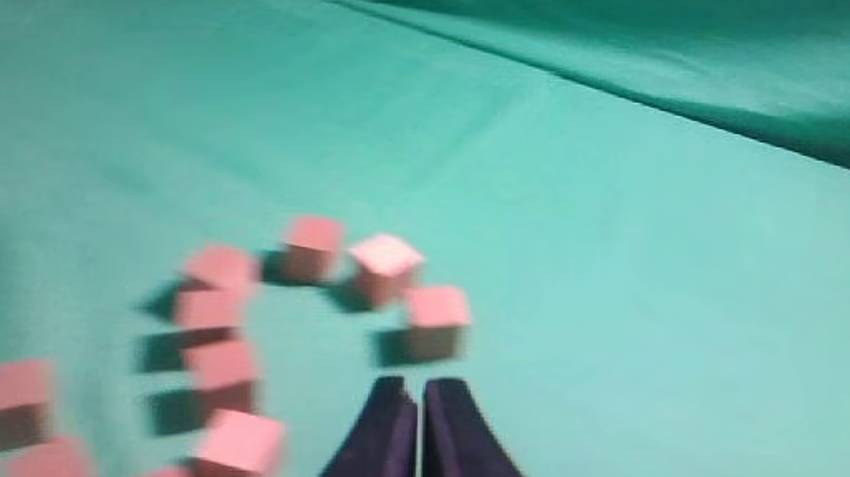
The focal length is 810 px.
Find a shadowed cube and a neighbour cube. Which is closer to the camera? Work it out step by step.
Shadowed cube: at (386, 262), depth: about 48.2 cm
Neighbour cube: at (10, 403), depth: about 38.1 cm
Compare the depths: 38.1 < 48.2
Answer: neighbour cube
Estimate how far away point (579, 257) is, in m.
0.528
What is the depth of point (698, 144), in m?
0.664
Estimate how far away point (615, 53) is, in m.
0.748
